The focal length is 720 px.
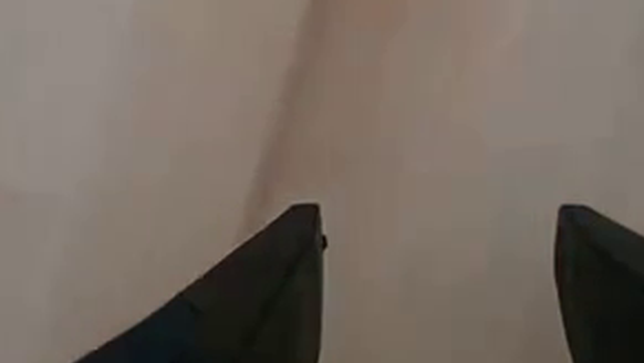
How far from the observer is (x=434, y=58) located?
6.39 inches

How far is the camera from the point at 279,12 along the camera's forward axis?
0.573 feet

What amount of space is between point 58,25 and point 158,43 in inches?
1.17

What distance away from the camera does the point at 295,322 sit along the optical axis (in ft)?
0.280

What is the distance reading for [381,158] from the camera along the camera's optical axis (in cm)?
16.2

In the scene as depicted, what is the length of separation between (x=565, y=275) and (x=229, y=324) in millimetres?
52

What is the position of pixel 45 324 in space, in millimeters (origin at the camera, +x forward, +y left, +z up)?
(177, 64, -33)

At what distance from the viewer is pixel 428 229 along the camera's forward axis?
156 mm

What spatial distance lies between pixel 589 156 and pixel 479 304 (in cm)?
3.9

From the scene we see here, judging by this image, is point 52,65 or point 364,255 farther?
point 52,65

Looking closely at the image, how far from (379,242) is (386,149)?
21 millimetres

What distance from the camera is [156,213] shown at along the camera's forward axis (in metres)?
0.174

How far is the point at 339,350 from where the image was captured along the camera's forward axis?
0.157 m

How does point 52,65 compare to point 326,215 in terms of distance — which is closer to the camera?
point 326,215

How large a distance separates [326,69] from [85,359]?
0.374 ft

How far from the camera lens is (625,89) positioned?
0.491ft

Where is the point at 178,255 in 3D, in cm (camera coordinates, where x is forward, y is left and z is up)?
(17.1, 3.3, -1.7)

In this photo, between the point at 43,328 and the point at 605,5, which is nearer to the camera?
the point at 605,5

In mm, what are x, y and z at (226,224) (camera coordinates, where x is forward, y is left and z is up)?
(169, 21, -10)

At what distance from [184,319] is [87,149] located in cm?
12.1

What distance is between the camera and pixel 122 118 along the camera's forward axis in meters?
0.181
